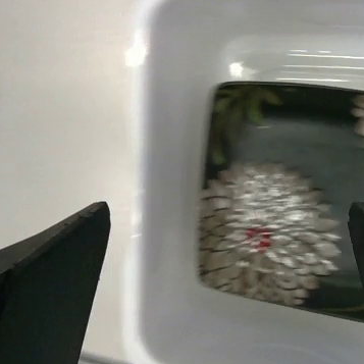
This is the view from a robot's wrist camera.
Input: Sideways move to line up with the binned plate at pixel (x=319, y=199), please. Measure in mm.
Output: 76 millimetres to the right
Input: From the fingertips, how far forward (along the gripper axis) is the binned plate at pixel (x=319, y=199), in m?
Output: 0.111 metres
